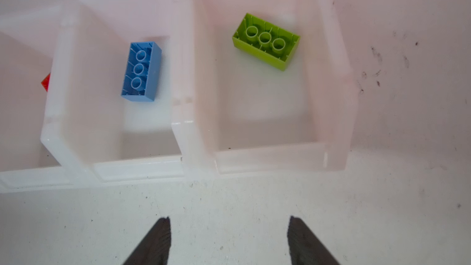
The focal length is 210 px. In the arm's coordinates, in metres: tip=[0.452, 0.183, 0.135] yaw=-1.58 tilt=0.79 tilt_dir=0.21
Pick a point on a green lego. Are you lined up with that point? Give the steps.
Green lego: at (265, 41)
Going straight down, the gripper lands at: (251, 202)
Gap right in the picture ~ 0.025 m
Gap up in the picture ~ 0.155 m
Picture right, in the arm's axes = (cos(yaw), sin(yaw)) = (cos(-1.58), sin(-1.58)) = (-0.009, -1.000)
Picture up, in the arm's axes = (-sin(yaw), cos(yaw)) = (1.000, -0.009)
Move = gap right * picture right + gap up * picture up = 0.025 * (-0.009, -1.000) + 0.155 * (1.000, -0.009) = (0.155, -0.026) m
New position = tip + move = (0.452, 0.183) + (0.155, -0.026) = (0.607, 0.157) m
Length of the move = sqrt(0.155**2 + (-0.026)**2) = 0.157 m
Lined up (within 0.02 m)? 0.157 >= 0.02, so no
